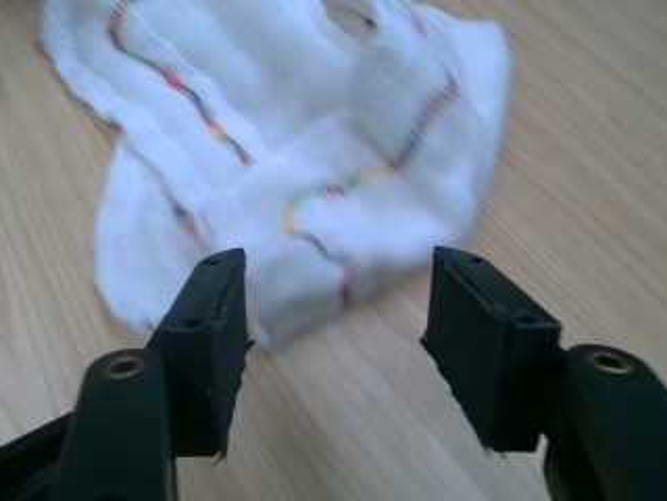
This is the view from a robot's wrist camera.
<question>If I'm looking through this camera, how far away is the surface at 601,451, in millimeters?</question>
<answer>57 mm</answer>
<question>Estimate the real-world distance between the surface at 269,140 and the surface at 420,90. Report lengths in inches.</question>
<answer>2.4 in</answer>
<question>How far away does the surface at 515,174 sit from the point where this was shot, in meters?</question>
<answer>0.217 m</answer>
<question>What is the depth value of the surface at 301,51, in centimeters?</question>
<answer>17.3 cm</answer>
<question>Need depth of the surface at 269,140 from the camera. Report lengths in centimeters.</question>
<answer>18.0 cm</answer>
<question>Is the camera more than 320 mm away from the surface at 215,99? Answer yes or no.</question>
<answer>No</answer>
